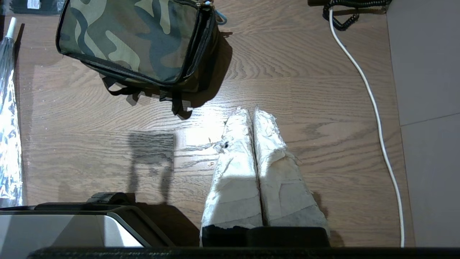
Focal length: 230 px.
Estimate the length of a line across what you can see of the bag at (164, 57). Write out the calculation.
Real size ≈ 34.7 cm
Endpoints: (71, 57), (215, 57)
Size in the image = 215 - 71 = 144 px
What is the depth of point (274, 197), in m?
0.073
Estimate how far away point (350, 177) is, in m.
0.592
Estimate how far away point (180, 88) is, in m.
0.542
